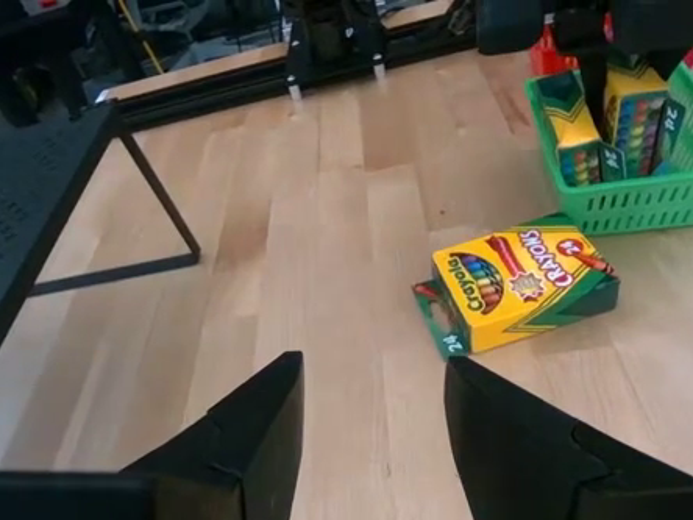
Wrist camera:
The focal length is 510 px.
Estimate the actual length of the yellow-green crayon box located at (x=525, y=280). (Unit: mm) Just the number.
120
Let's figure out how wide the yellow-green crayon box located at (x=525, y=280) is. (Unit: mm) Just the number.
77
